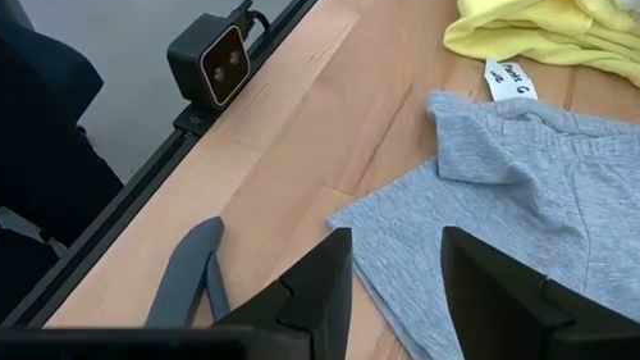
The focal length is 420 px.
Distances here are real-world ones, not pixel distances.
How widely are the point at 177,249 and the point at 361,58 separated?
20.4 centimetres

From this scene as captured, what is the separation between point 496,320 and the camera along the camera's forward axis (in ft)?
0.234

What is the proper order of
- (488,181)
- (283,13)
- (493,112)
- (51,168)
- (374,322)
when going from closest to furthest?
(374,322) < (488,181) < (493,112) < (283,13) < (51,168)

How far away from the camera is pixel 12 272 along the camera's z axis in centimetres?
58.4

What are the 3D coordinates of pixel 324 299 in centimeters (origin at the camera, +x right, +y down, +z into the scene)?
(0.1, 1.9, 6.7)

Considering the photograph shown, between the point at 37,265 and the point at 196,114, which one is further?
the point at 37,265

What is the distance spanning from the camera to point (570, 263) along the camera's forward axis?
236 mm

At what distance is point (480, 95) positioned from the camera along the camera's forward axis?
31.2cm

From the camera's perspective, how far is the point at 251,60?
0.333m

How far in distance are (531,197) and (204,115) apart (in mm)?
225

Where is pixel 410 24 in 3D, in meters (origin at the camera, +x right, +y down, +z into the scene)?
(0.080, -0.137, 0.359)

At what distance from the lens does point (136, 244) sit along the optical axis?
251 millimetres

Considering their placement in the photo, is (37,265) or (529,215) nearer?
(529,215)

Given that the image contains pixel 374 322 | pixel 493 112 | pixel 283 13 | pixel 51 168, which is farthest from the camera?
pixel 51 168

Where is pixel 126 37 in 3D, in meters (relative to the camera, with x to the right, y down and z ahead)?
(-0.722, -0.533, 1.601)

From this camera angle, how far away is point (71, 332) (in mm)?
38

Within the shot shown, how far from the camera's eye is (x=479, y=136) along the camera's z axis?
257mm

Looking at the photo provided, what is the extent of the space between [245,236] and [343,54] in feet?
0.570

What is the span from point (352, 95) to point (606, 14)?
21.0 cm

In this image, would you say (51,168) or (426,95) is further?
(51,168)

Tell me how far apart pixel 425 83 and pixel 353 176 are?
0.105 meters

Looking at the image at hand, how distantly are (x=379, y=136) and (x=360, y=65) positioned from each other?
0.073 metres

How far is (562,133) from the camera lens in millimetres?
278
